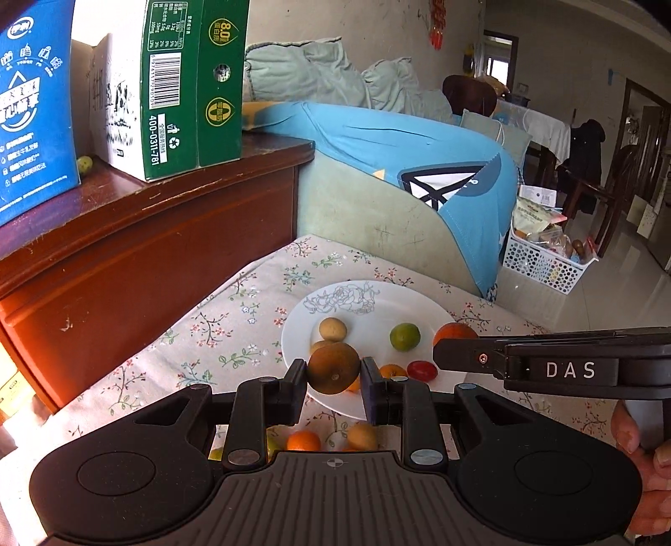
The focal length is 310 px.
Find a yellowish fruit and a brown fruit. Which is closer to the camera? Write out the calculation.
Yellowish fruit: at (331, 329), depth: about 32.3 cm
Brown fruit: at (334, 366), depth: about 14.3 cm
Compare the depths: 14.3 < 32.3
Closer: brown fruit
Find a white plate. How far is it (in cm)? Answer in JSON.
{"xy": [371, 308], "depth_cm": 38.6}
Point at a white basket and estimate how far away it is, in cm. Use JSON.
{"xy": [539, 264], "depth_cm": 108.8}
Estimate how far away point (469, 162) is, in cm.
34.1
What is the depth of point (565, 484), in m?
0.042
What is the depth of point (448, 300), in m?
0.404
